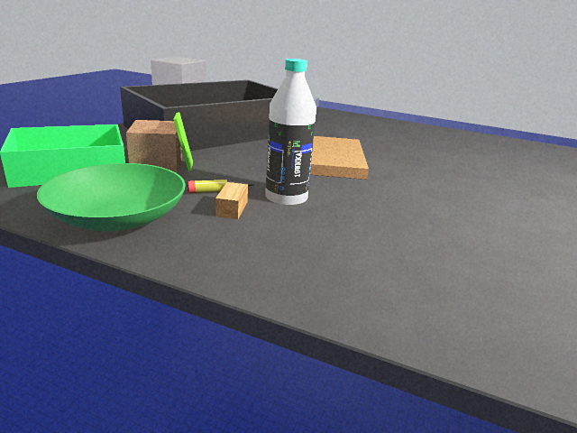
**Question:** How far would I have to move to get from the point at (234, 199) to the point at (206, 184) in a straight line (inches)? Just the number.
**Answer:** 4

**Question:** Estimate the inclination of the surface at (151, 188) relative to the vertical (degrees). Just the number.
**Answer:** 52

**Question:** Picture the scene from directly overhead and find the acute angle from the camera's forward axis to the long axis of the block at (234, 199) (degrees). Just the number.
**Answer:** 6

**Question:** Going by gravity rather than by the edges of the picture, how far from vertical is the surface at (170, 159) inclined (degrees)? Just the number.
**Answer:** 0

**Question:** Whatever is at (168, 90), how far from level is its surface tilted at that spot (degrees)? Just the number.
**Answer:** 90

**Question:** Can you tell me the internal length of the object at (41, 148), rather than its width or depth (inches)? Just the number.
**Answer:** 6

